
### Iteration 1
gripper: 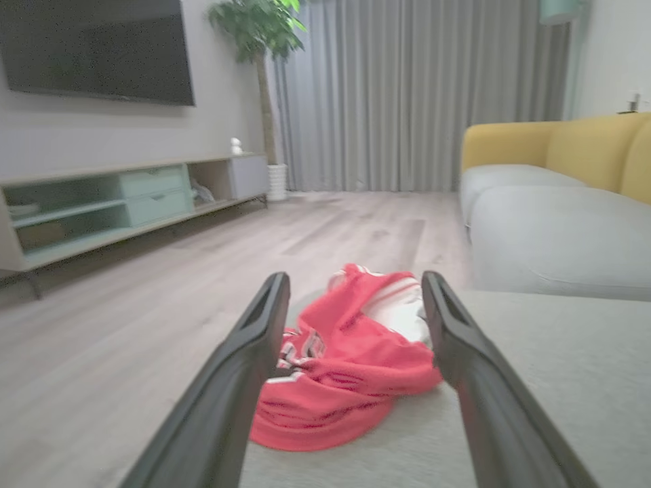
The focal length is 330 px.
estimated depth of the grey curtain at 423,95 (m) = 3.43
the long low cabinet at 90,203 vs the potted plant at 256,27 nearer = long low cabinet
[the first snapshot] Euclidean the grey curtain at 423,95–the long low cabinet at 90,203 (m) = 3.07

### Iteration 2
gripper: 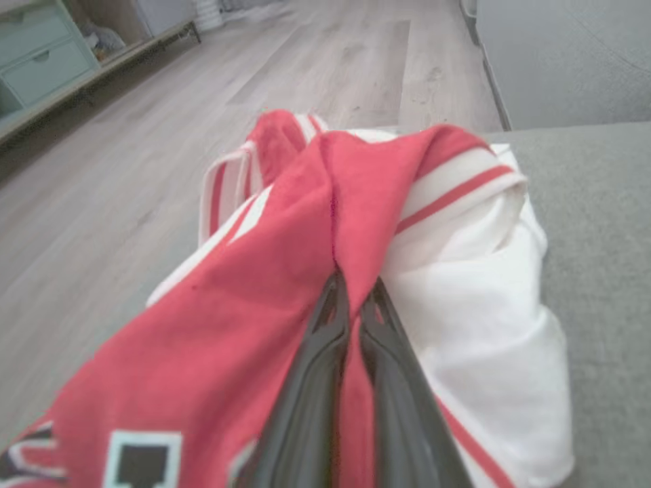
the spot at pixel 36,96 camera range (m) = 1.47
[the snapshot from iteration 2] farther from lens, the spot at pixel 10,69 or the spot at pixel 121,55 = spot at pixel 121,55
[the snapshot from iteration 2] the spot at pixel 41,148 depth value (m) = 1.59
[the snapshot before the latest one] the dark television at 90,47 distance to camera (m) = 1.85
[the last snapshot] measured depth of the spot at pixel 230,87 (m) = 1.60
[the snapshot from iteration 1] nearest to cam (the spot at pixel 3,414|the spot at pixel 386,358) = spot at pixel 386,358
